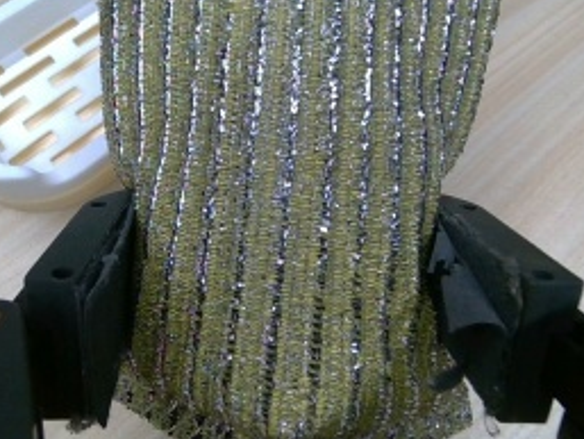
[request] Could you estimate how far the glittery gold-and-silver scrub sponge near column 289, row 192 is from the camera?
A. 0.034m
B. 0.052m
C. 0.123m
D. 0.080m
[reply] D.
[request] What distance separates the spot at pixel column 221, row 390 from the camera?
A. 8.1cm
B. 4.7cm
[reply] A.
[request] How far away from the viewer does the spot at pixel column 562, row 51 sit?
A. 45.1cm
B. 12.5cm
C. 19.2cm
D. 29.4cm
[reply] C.
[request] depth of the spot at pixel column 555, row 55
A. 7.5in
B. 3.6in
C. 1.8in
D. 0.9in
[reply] A.
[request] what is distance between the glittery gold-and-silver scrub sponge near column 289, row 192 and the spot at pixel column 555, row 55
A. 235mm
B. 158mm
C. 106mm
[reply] B.
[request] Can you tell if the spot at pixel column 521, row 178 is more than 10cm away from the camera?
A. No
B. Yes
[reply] B.
